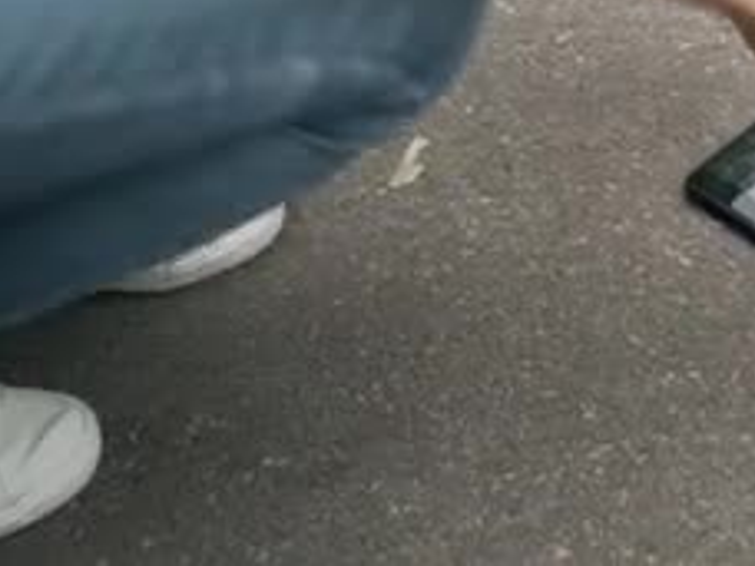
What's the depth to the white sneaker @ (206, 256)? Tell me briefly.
Approximately 2.38 metres.
